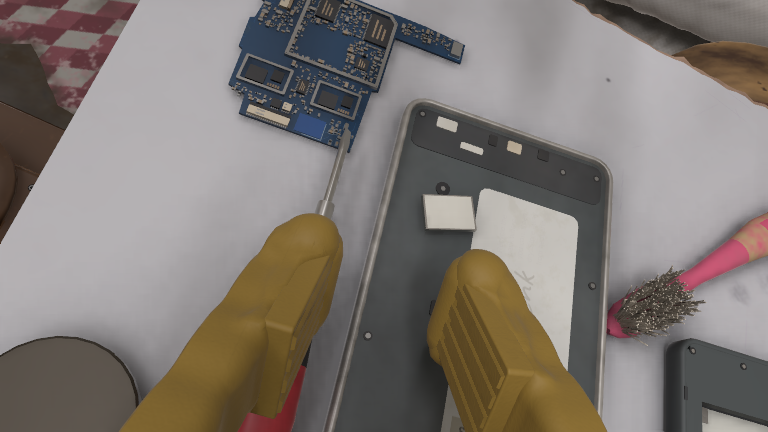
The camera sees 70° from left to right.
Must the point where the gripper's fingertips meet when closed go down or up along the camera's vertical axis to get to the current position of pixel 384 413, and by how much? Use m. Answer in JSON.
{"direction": "down", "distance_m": 0.036}

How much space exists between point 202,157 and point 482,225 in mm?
89

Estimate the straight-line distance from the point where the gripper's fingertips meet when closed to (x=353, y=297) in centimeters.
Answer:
3.0

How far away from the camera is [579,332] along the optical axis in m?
0.169

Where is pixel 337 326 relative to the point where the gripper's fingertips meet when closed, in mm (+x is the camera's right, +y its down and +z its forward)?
(-14, 15, 23)

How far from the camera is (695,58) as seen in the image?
0.361 metres

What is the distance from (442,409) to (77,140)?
0.129 metres

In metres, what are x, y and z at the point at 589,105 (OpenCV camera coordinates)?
(0.080, -0.043, 0.214)

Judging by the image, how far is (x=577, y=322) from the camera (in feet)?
0.560

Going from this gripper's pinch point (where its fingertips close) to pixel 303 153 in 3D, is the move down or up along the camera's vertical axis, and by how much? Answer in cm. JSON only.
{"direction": "up", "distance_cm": 3.7}

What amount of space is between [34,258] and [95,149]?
0.114ft

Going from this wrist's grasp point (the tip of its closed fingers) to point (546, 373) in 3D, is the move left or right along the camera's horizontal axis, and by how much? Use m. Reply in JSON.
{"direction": "right", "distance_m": 0.029}

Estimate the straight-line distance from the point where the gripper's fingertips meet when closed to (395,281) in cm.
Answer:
2.6

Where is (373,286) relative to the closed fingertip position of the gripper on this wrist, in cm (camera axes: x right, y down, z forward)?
(-0.4, 0.3, 2.4)

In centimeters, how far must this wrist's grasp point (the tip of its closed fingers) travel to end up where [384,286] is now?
2.5

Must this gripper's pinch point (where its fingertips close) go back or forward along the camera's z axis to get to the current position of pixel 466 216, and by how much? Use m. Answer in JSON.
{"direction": "forward", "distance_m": 0.036}

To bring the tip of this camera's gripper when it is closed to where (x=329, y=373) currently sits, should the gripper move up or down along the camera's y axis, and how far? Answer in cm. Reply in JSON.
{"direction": "down", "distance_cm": 2.7}

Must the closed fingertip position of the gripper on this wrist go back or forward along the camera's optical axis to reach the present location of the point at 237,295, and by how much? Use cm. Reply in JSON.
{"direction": "back", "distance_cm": 3.3}

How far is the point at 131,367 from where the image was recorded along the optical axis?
0.140m

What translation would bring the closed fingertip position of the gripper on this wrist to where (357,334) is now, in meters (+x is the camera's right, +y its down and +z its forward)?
(-0.008, 0.016, 0.016)
